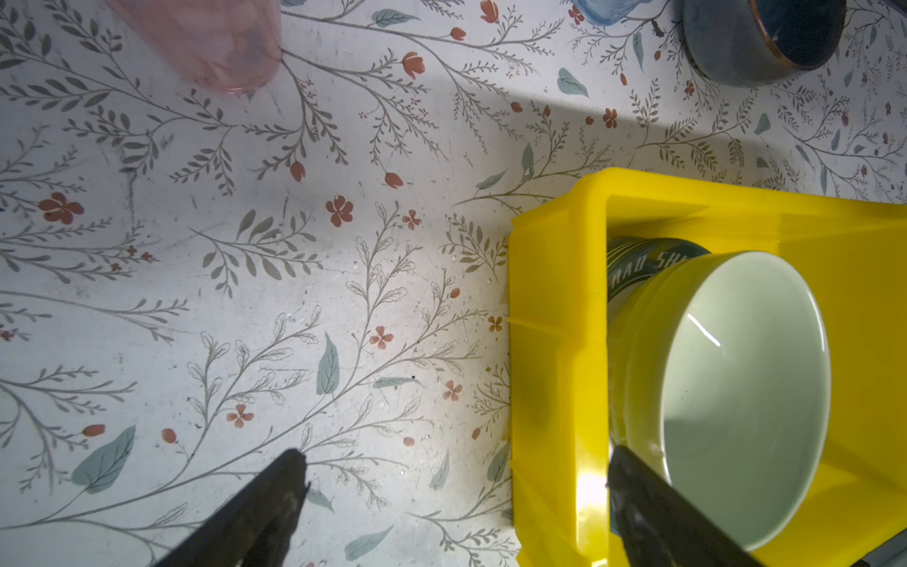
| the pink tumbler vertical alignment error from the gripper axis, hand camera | 0.121 m up |
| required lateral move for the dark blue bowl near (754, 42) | right |
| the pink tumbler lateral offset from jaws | 0.128 m left |
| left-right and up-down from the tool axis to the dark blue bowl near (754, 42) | 0.240 m right, then 0.135 m up |
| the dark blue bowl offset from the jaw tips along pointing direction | 0.239 m |
